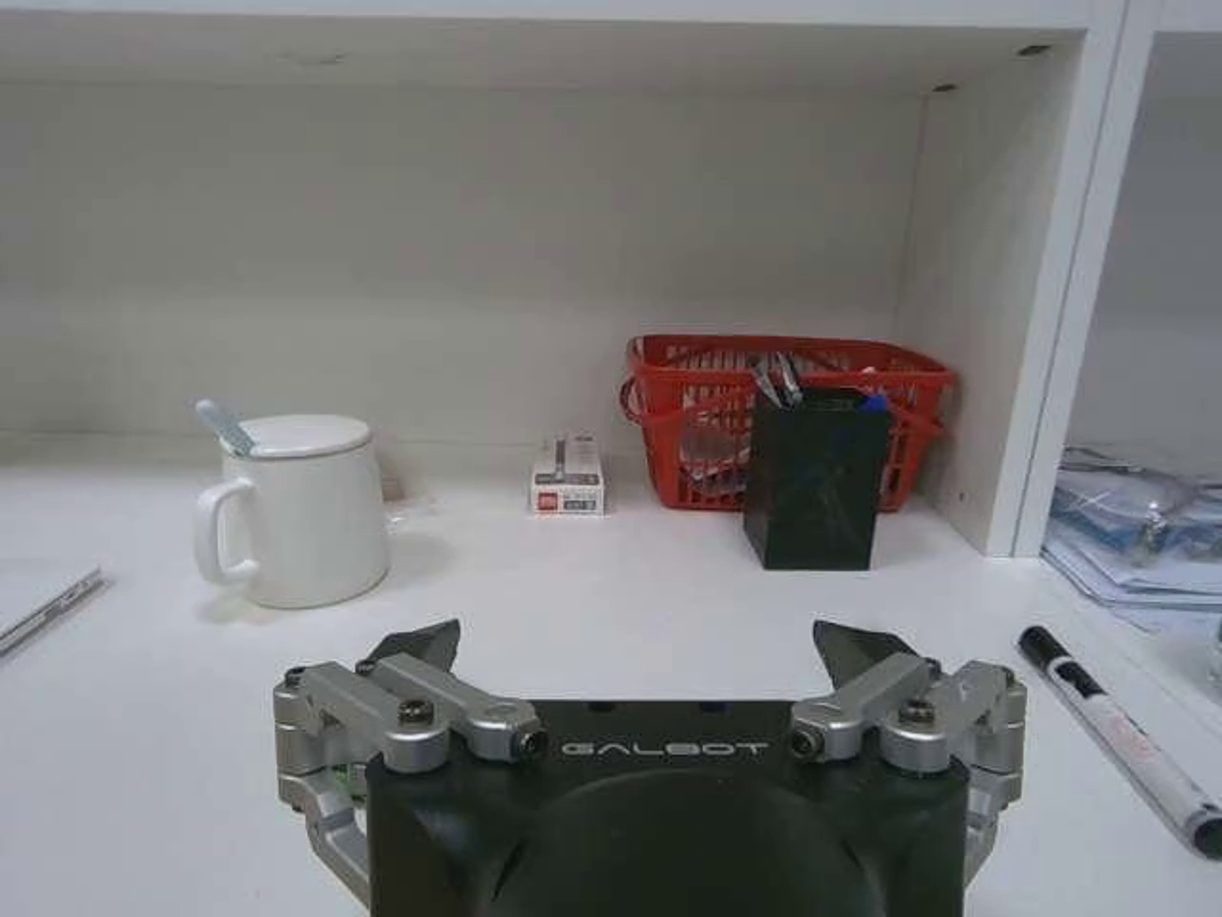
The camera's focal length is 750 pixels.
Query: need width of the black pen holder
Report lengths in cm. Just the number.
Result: 8.4
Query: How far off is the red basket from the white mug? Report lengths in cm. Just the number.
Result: 28.5
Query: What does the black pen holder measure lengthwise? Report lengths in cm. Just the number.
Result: 12.4
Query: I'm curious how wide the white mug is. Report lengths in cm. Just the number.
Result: 10.4
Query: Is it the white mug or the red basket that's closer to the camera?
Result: white mug
